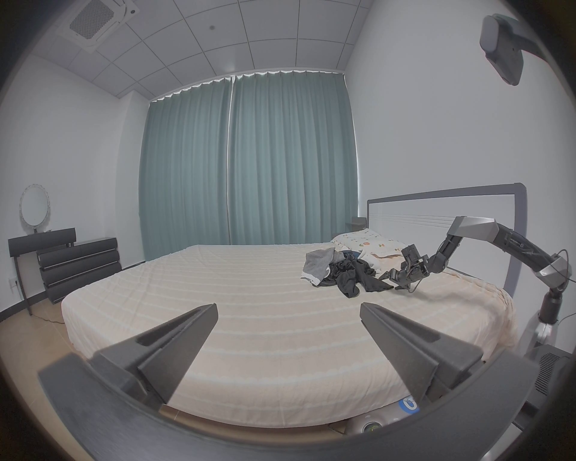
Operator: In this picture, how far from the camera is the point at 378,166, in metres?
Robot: 1.367 m
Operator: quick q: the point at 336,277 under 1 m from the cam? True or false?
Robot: true
